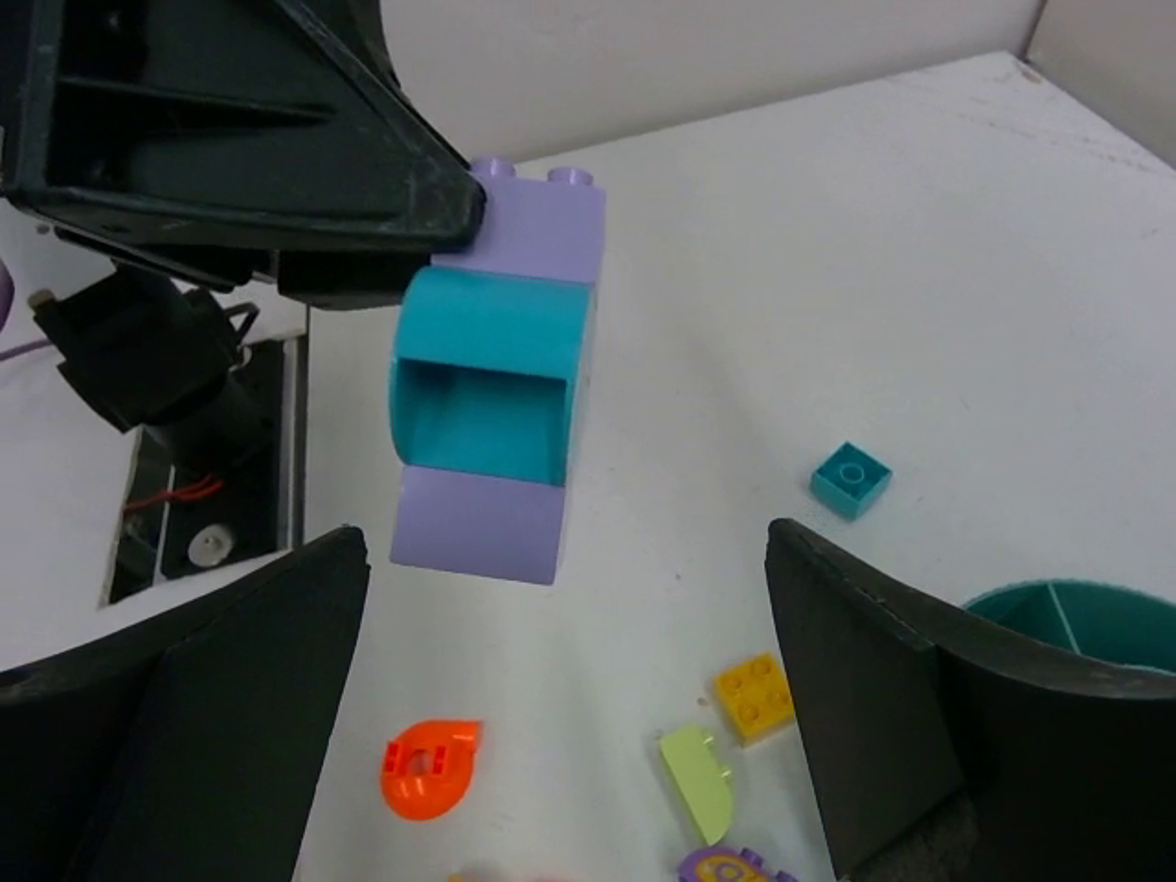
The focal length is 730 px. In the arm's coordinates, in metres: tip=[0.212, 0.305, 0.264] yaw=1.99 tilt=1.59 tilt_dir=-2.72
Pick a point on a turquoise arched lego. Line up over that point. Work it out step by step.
Turquoise arched lego: at (487, 348)
Spot straight below the gripper: (566, 540)
Error right in the picture ~ -0.009 m
Error up in the picture ~ 0.011 m
Picture right, in the arm's axes = (cos(yaw), sin(yaw)) = (cos(1.99), sin(1.99)) = (-0.407, 0.913)
Picture up, in the arm's axes = (-sin(yaw), cos(yaw)) = (-0.913, -0.407)
Move = error right * picture right + error up * picture up = -0.009 * (-0.407, 0.913) + 0.011 * (-0.913, -0.407) = (-0.006, -0.013) m
Target = tip + move = (0.212, 0.305) + (-0.006, -0.013) = (0.206, 0.292) m
Length of the move = sqrt((-0.006)**2 + (-0.013)**2) = 0.014 m
Lined up to begin with (within 0.02 m)? 0.014 < 0.02, so yes
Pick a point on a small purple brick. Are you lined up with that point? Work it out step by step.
Small purple brick: at (541, 230)
Spot straight below the gripper: (566, 540)
Error right in the picture ~ 0.000 m
Error up in the picture ~ 0.038 m
Picture right, in the arm's axes = (cos(yaw), sin(yaw)) = (cos(1.99), sin(1.99)) = (-0.407, 0.913)
Picture up, in the arm's axes = (-sin(yaw), cos(yaw)) = (-0.913, -0.407)
Move = error right * picture right + error up * picture up = 0.000 * (-0.407, 0.913) + 0.038 * (-0.913, -0.407) = (-0.035, -0.015) m
Target = tip + move = (0.212, 0.305) + (-0.035, -0.015) = (0.177, 0.290) m
Length of the move = sqrt((-0.035)**2 + (-0.015)**2) = 0.038 m
Lined up (within 0.02 m)? 0.038 >= 0.02, so no
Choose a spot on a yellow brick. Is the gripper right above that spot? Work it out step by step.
Yellow brick: at (754, 693)
Spot straight below the gripper: (566, 540)
Error right in the picture ~ 0.063 m
Error up in the picture ~ 0.053 m (measured parallel to the ground, though from here the point appears below the landing spot)
Picture right, in the arm's axes = (cos(yaw), sin(yaw)) = (cos(1.99), sin(1.99)) = (-0.407, 0.913)
Picture up, in the arm's axes = (-sin(yaw), cos(yaw)) = (-0.913, -0.407)
Move = error right * picture right + error up * picture up = 0.063 * (-0.407, 0.913) + 0.053 * (-0.913, -0.407) = (-0.074, 0.036) m
Target = tip + move = (0.212, 0.305) + (-0.074, 0.036) = (0.138, 0.341) m
Length of the move = sqrt((-0.074)**2 + 0.036**2) = 0.082 m
Lined up (within 0.02 m)? 0.082 >= 0.02, so no
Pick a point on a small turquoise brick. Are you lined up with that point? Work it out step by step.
Small turquoise brick: at (851, 478)
Spot straight below the gripper: (566, 540)
Error right in the picture ~ 0.136 m
Error up in the picture ~ 0.176 m
Picture right, in the arm's axes = (cos(yaw), sin(yaw)) = (cos(1.99), sin(1.99)) = (-0.407, 0.913)
Picture up, in the arm's axes = (-sin(yaw), cos(yaw)) = (-0.913, -0.407)
Move = error right * picture right + error up * picture up = 0.136 * (-0.407, 0.913) + 0.176 * (-0.913, -0.407) = (-0.216, 0.053) m
Target = tip + move = (0.212, 0.305) + (-0.216, 0.053) = (-0.004, 0.358) m
Length of the move = sqrt((-0.216)**2 + 0.053**2) = 0.222 m
Lined up (within 0.02 m)? 0.222 >= 0.02, so no
